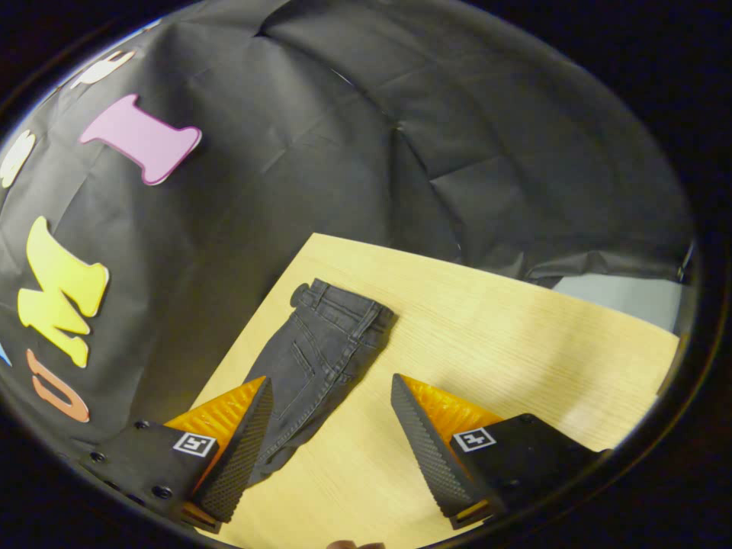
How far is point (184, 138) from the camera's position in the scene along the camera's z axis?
0.315m

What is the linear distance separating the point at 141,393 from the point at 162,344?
216 mm

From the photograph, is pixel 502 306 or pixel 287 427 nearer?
pixel 502 306

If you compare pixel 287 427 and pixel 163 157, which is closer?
pixel 287 427

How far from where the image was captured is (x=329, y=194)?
1.830 feet

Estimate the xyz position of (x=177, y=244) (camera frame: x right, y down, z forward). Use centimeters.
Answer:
(-36.9, -7.3, 37.4)

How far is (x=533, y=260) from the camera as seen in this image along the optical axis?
791 mm

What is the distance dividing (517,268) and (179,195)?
1099 mm

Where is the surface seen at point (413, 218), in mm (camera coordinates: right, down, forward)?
(145, -188, 700)

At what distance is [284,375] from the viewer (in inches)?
11.65

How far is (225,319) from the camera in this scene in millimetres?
490

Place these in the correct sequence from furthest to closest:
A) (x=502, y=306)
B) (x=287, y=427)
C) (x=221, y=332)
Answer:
(x=221, y=332)
(x=287, y=427)
(x=502, y=306)

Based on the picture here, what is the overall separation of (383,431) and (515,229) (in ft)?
2.666

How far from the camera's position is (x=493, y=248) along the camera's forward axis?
820 millimetres

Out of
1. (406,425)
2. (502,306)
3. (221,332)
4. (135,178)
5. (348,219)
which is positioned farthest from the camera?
(348,219)

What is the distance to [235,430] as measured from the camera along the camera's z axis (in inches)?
2.63

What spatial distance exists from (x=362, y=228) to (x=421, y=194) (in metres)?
0.238

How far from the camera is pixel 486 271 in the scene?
91.5 cm

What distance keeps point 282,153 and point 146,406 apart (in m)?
0.851

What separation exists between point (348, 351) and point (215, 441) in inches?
7.59

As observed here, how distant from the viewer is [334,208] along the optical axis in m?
0.577

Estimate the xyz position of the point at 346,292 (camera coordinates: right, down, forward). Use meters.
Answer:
(-0.024, 0.025, 0.303)

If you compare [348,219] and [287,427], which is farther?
[348,219]
